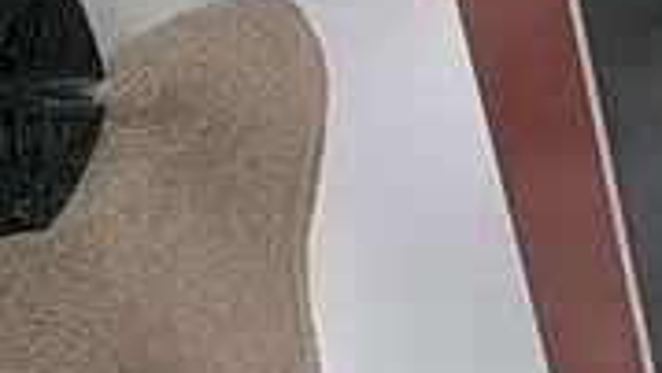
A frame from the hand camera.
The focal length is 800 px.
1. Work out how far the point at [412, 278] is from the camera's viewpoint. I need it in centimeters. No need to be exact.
42 centimetres
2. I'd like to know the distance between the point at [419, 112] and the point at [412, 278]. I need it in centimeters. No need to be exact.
9 centimetres
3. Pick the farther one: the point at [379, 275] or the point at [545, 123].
The point at [545, 123]
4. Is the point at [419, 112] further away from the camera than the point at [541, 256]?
No
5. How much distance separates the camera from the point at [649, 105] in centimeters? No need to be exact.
358 centimetres
